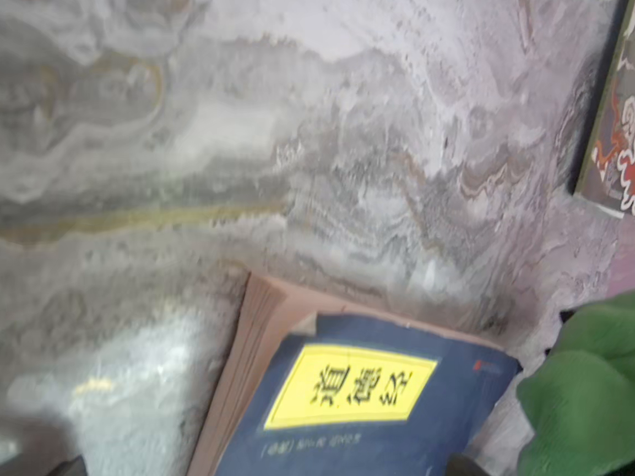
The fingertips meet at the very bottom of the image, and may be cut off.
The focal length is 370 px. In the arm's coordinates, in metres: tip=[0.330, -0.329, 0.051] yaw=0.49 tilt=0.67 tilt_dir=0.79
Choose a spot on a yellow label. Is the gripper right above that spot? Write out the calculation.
Yellow label: pixel (345, 385)
Where the gripper would land: (201, 403)
Offset right in the image: about 0.054 m
Offset up in the image: about -0.007 m (as if seen from straight overhead; perspective puts the point's pixel above the landing spot)
Image right, in the arm's axes = (cos(yaw), sin(yaw)) = (cos(0.49), sin(0.49)) = (0.882, 0.471)
Image up, in the arm's axes = (-sin(yaw), cos(yaw)) = (-0.471, 0.882)
Move = offset right * image right + offset up * image up = 0.054 * (0.882, 0.471) + (-0.007) * (-0.471, 0.882) = (0.051, 0.019) m
New position = tip + move = (0.330, -0.329) + (0.051, 0.019) = (0.381, -0.310) m
Distance to move = sqrt(0.051^2 + 0.019^2) = 0.054 m
Lined up (within 0.02 m)? 0.054 >= 0.02, so no
